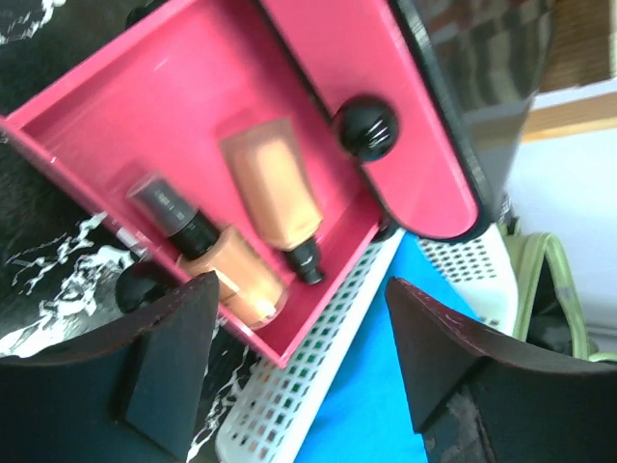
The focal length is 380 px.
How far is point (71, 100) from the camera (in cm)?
14.8
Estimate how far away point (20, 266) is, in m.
0.203
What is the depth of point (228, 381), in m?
0.295
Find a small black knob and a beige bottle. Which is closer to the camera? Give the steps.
Small black knob: at (364, 122), depth ~ 16.0 cm
Beige bottle: at (262, 154), depth ~ 19.8 cm
Compare the depths: 16.0 < 19.8
Answer: small black knob
